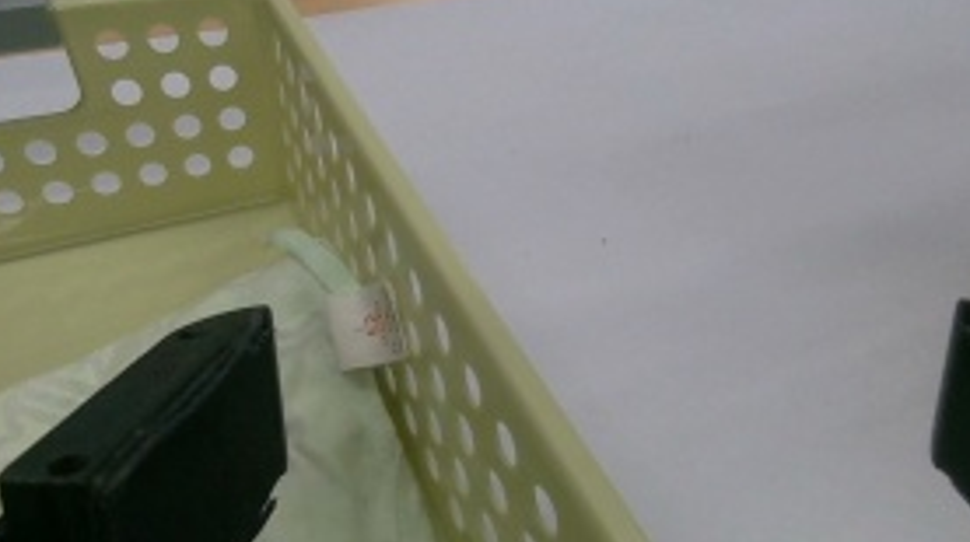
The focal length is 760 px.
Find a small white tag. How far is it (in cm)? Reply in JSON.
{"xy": [369, 333], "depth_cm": 19.3}
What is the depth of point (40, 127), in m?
0.239
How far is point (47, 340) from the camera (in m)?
0.234
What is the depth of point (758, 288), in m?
0.278
